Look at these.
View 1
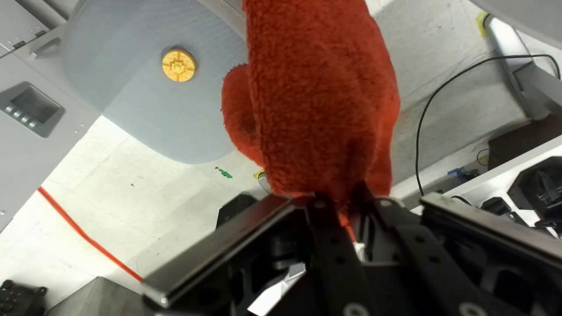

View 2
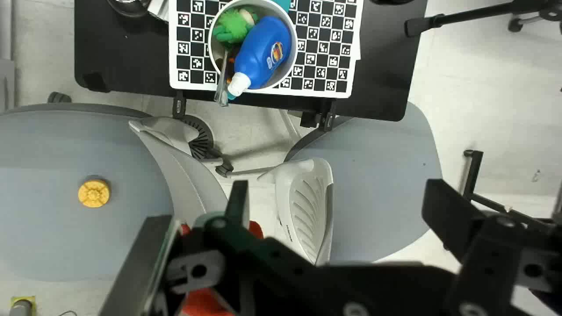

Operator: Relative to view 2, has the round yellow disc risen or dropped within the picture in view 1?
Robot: risen
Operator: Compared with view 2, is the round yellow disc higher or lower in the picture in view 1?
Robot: higher
